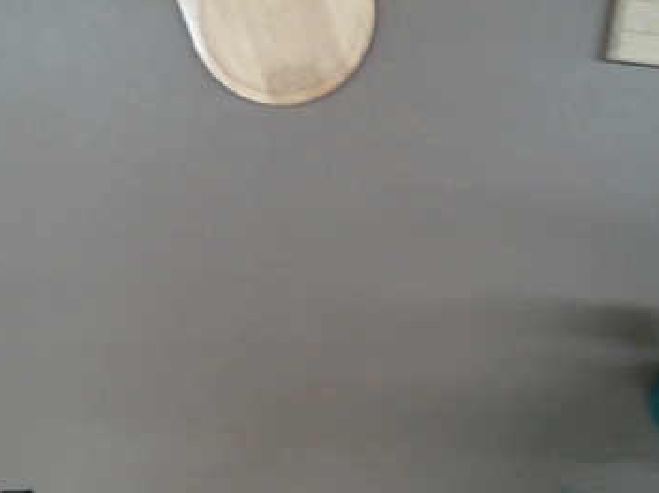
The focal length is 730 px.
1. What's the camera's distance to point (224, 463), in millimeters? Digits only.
619
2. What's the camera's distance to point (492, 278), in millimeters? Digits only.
593
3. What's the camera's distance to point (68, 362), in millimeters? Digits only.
598
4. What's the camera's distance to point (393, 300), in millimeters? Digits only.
594
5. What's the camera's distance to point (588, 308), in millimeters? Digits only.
600
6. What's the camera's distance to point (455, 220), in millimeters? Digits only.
583
